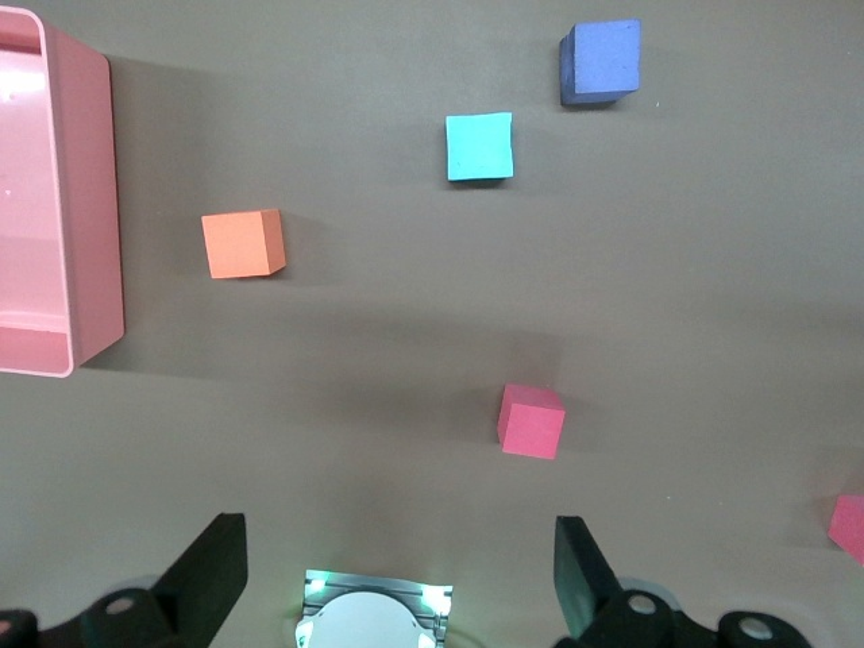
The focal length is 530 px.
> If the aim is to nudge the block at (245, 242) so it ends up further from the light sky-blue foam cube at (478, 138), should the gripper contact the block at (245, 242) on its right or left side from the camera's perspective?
Right
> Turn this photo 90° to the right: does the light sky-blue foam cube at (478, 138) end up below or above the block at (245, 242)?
Below
